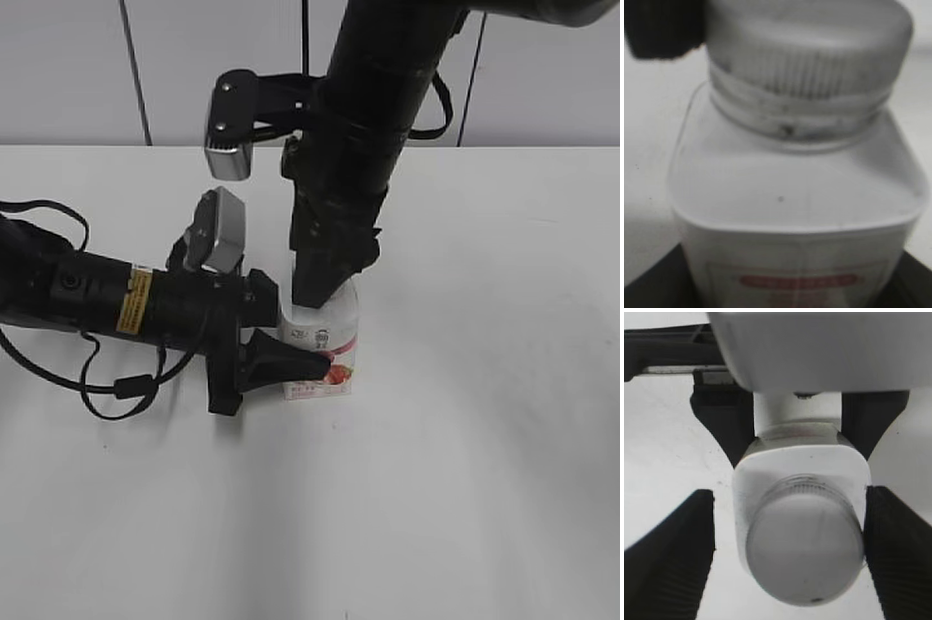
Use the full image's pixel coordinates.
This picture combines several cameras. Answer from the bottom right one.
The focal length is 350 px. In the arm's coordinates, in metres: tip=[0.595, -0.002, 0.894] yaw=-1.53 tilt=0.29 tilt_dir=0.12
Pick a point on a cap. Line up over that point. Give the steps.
Cap: pixel (805, 548)
Spot straight below the gripper: (789, 514)
Gap right in the image ≈ 0.005 m
Gap up in the image ≈ -0.008 m
Image right, in the arm's axes = (cos(yaw), sin(yaw)) = (cos(-1.53), sin(-1.53)) = (0.041, -0.999)
Image up, in the arm's axes = (-sin(yaw), cos(yaw)) = (0.999, 0.041)
Move = gap right · image right + gap up · image up = 0.005 · (0.041, -0.999) + (-0.008) · (0.999, 0.041) = (-0.008, -0.005) m
Target = tip + move = (0.595, -0.002) + (-0.008, -0.005) = (0.587, -0.007) m
Length of the move = √((-0.008)² + (-0.005)²) = 0.009 m
Lined up to begin with (within 0.02 m)? 0.009 < 0.02, so yes
